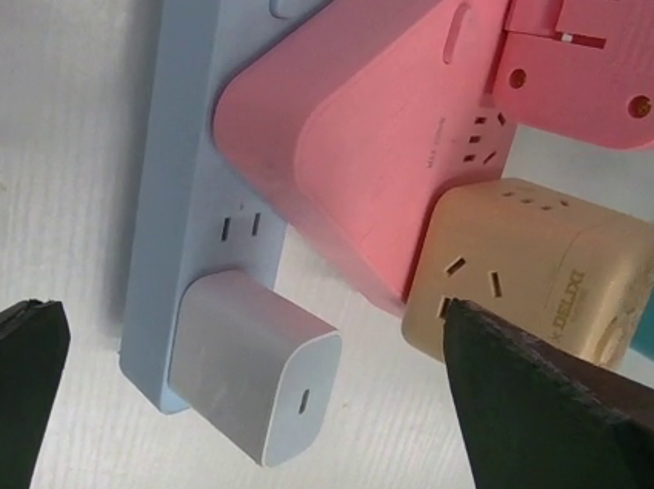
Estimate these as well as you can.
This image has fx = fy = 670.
With pixel x increasing to the right, is the light blue power strip located at [190, 111]'s x-coordinate minus the image centre's x negative or positive? Negative
If an outpainting tool extended the scene outward past the pink socket block located at [396, 149], away from the light blue power strip located at [190, 111], which border would grow, right or left? Right
If a laser pointer held at the pink socket block located at [396, 149] put its dot on the beige cube adapter located at [534, 272], in which direction across the image was it shining, left or right? Right
To centre the beige cube adapter located at [534, 272], which direction would be productive to pan, left or right? Right
